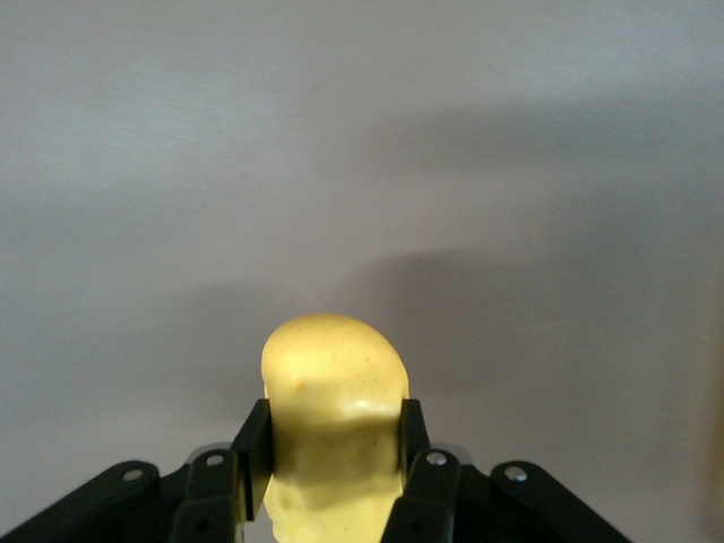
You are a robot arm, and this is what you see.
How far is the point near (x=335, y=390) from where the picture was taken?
Roughly 0.132 metres.
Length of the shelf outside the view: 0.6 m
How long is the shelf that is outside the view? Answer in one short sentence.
The shelf is 0.6 m long.
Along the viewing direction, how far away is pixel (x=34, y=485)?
Roughly 0.286 metres.
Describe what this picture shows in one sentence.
A shiny, rounded yellow object is between two black jointed fingers, with a smooth grey surface behind it.
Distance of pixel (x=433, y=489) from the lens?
Roughly 0.103 metres.
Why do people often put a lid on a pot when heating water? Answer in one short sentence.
The lid keeps heat in, so the water boils sooner.
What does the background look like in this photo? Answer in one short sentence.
It is a plain grey surface with a slight sheen and soft shadows.
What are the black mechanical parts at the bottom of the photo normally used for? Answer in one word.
Gripping
